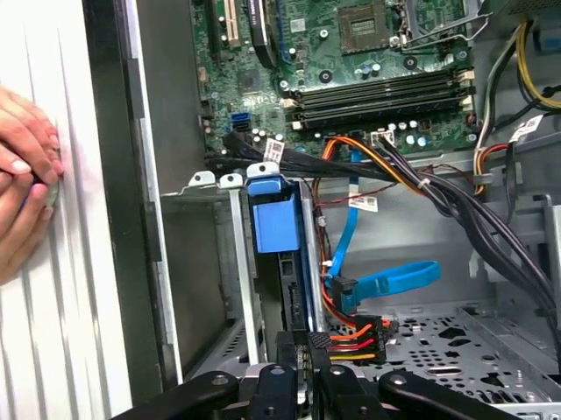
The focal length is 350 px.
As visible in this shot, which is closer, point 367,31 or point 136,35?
point 136,35

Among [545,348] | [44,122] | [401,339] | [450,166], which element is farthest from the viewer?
[44,122]

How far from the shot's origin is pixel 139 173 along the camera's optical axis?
18.2 cm

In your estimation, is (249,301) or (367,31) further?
(367,31)

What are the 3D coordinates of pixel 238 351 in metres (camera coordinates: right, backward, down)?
(-0.028, -0.251, 0.100)

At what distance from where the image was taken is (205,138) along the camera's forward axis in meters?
0.331

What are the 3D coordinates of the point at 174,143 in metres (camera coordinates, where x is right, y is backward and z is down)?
(-0.076, -0.255, -0.052)

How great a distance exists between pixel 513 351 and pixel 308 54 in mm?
284

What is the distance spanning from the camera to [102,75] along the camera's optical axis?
0.589 ft

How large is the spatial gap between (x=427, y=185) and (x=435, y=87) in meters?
0.102

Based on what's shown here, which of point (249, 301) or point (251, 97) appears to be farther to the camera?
point (251, 97)

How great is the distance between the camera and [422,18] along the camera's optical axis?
1.003 feet

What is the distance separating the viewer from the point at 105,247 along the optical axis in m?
0.375

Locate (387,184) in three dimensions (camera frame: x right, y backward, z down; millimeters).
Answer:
(87, -277, -24)

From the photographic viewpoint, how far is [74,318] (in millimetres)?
382

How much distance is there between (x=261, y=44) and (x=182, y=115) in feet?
0.272

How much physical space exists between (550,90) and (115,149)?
13.82 inches

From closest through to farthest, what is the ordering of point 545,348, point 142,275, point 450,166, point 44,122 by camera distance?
1. point 142,275
2. point 545,348
3. point 450,166
4. point 44,122

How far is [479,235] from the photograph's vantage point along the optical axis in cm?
21.2

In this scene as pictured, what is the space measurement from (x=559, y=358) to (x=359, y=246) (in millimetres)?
173

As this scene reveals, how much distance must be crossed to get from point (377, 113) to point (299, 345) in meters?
0.215

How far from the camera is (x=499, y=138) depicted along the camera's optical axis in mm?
305

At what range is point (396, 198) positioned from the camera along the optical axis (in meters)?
0.331
